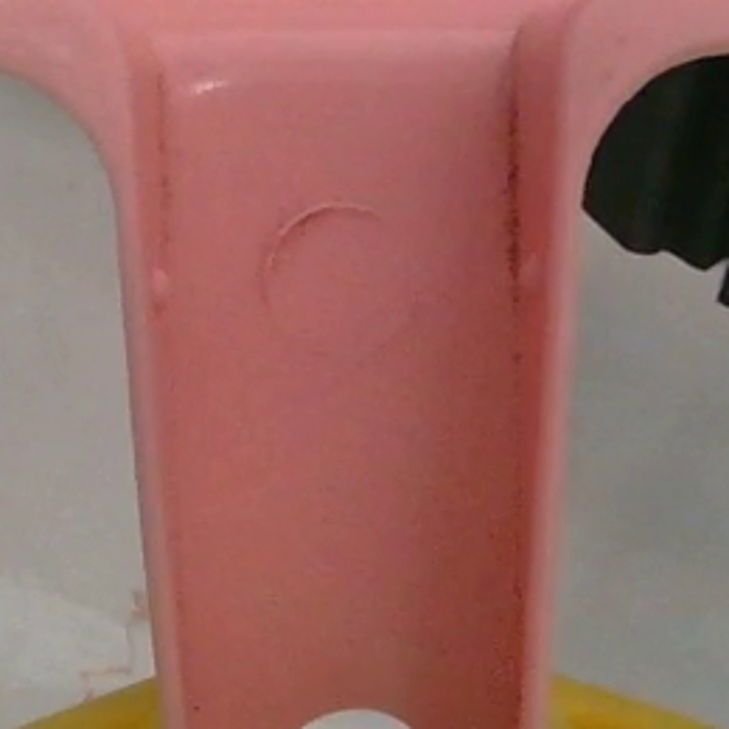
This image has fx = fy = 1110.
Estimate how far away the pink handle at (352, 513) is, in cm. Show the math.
Physical size ≈ 2.3 cm
Endpoints: (152, 513), (536, 513)
Size in pixels = 536 - 152 = 384 px
Distance from the camera = focal length * physical size / size in pixels = 1110 * 2.3 / 384 = 6.6 cm
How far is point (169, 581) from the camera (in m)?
0.067
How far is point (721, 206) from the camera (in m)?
0.207
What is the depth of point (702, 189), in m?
0.210
